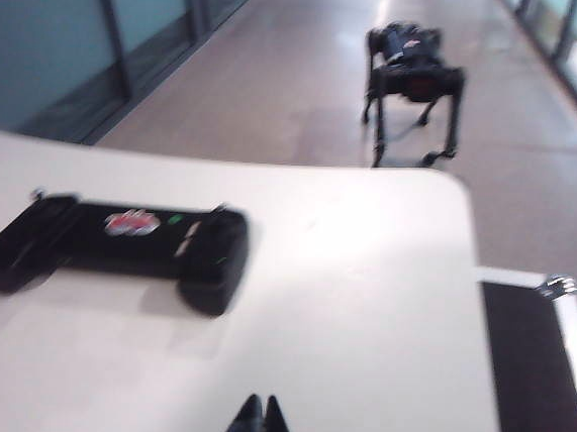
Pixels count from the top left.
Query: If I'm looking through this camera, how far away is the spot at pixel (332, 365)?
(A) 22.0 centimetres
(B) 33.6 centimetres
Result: B
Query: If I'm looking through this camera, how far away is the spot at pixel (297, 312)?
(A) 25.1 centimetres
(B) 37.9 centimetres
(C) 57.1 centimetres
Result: B
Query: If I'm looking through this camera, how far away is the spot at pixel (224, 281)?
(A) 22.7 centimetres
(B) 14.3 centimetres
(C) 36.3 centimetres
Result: C
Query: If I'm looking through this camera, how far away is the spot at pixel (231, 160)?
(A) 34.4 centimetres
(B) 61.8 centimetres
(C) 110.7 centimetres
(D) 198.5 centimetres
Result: D
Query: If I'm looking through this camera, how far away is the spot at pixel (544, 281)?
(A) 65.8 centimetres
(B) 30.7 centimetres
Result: A
